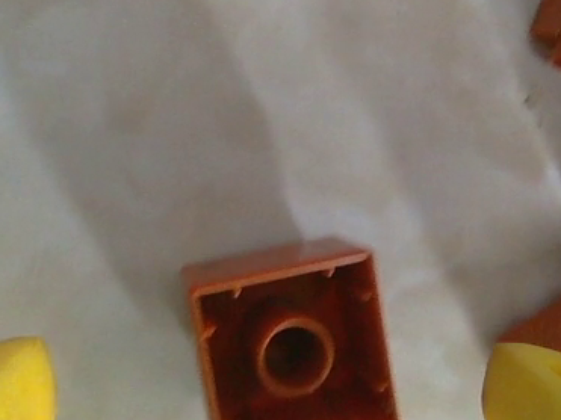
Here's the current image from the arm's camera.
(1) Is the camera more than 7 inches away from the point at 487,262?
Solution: no
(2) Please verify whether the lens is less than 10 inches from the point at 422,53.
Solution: yes
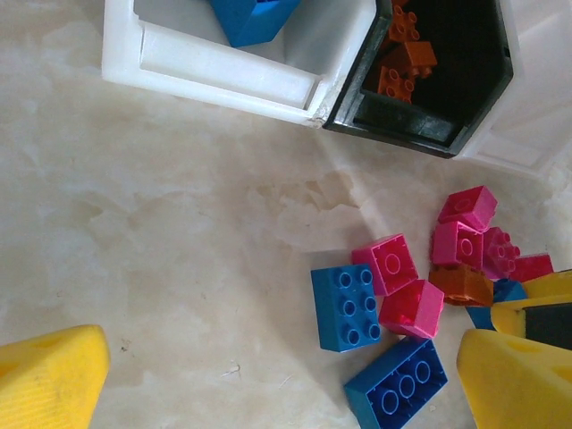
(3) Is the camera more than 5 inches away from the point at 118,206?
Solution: yes
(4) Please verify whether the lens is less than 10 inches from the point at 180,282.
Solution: yes
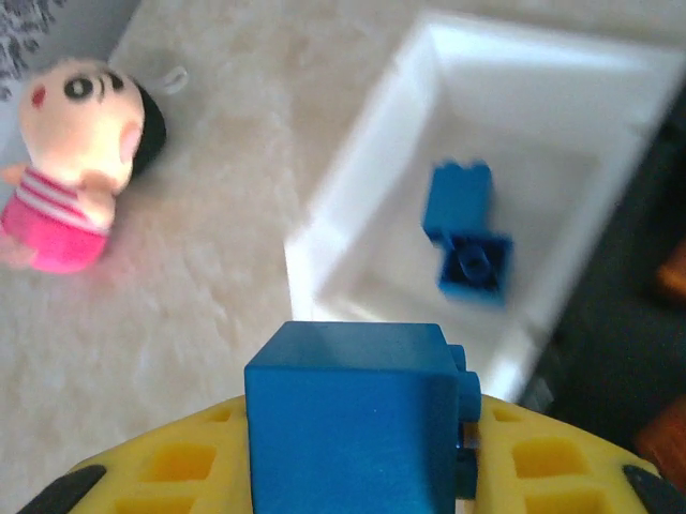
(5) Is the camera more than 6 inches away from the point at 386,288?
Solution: yes
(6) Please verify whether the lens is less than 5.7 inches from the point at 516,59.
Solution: no
